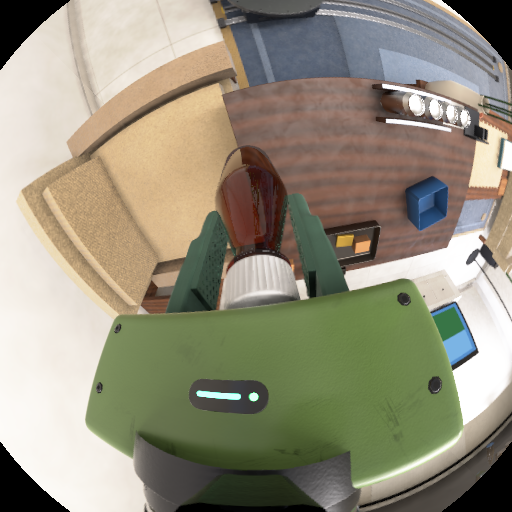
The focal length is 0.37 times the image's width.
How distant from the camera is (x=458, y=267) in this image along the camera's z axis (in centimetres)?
175.5

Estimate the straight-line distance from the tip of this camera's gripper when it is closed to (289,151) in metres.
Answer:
0.312

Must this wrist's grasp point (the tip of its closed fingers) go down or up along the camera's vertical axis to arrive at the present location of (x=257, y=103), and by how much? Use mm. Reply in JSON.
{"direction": "up", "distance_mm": 275}

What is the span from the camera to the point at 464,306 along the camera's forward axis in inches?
69.02

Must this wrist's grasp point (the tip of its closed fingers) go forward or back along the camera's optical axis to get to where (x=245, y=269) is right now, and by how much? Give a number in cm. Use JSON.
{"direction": "back", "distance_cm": 8.2}

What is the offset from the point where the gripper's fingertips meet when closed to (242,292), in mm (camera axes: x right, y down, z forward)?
(-4, 47, -87)

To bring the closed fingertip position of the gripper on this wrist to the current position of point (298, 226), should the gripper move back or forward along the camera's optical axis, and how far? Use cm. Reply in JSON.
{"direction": "back", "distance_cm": 4.8}

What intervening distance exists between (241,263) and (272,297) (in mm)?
17

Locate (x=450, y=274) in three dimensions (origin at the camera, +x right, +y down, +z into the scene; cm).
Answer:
(305.1, 29.0, 185.8)

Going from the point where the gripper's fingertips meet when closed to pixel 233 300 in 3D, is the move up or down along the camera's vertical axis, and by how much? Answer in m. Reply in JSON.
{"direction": "down", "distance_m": 0.050}

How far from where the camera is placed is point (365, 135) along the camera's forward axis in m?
0.328

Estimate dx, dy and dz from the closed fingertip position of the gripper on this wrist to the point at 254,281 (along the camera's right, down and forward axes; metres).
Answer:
(-0.001, 0.044, -0.086)

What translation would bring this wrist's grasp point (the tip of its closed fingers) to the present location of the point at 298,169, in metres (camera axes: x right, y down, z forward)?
(0.098, -0.164, 0.261)

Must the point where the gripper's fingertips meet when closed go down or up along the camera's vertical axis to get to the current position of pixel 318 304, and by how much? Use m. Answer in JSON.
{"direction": "down", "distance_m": 0.049}

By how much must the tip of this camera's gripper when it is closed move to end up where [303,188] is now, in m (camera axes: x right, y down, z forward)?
(0.115, -0.128, 0.293)

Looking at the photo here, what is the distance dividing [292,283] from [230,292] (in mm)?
20

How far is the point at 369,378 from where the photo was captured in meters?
0.029

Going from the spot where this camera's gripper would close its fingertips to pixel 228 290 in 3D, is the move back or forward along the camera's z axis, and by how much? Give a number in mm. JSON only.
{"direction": "back", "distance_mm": 81}

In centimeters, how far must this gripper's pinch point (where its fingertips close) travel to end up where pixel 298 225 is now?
5.6

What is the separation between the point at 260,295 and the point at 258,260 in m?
0.013
